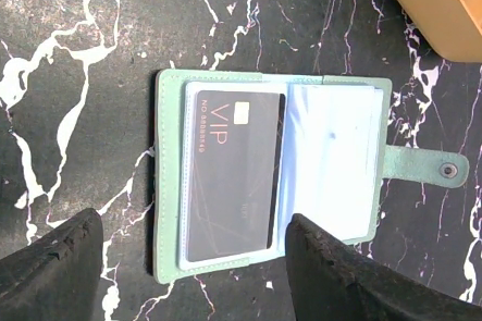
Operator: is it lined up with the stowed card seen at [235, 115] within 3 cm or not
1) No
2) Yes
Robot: 1
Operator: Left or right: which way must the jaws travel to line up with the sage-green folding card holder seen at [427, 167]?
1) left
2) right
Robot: 2
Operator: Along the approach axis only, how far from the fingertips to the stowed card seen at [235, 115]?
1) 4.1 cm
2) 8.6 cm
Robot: 2
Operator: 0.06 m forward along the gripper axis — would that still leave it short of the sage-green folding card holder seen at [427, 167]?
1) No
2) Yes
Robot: 2
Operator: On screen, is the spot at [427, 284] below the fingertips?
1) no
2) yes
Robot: 2
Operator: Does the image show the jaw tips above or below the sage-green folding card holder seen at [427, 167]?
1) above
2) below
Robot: 2
